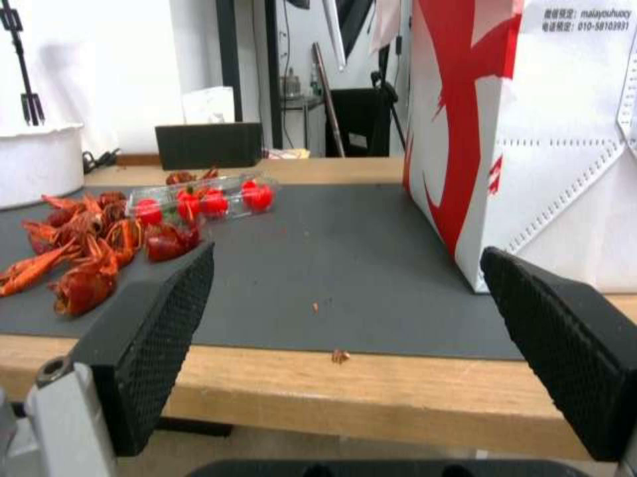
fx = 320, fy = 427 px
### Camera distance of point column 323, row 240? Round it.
39 centimeters

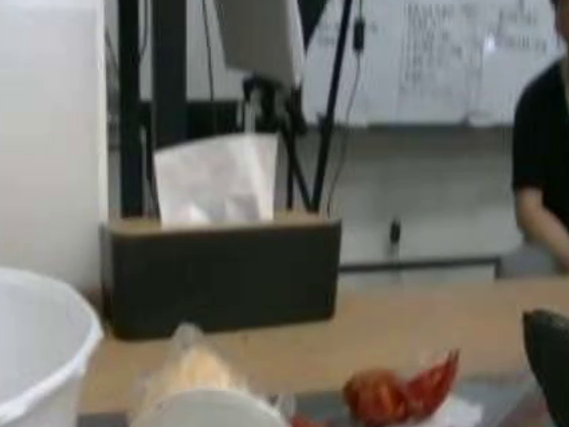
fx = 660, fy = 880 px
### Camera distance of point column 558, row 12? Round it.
208 centimeters

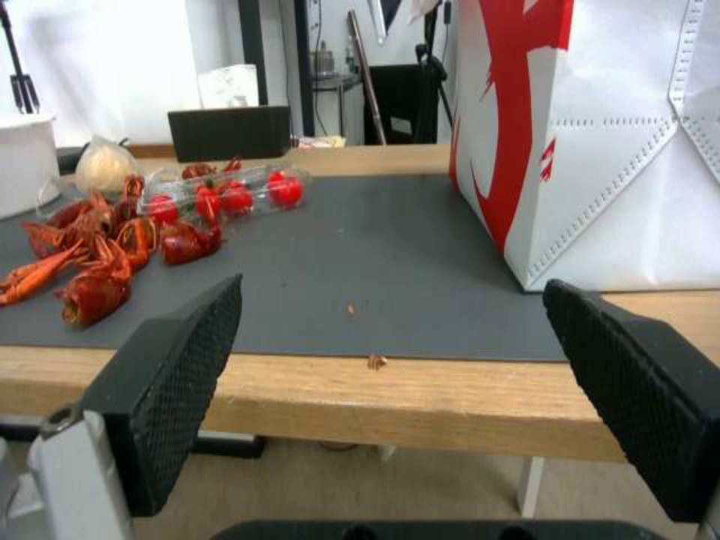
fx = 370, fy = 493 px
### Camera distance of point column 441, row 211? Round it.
44 centimeters

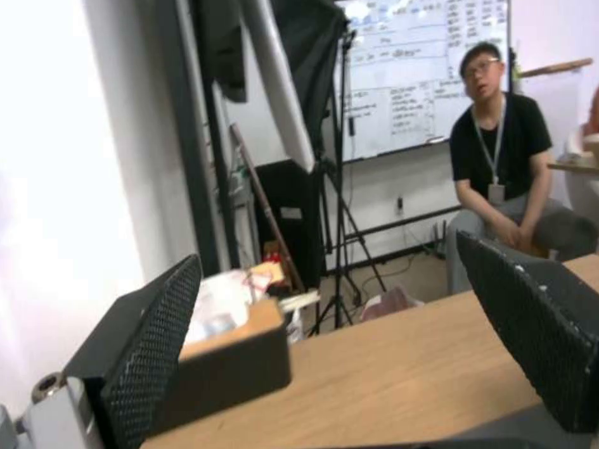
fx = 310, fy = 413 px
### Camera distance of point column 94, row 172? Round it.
44 centimeters

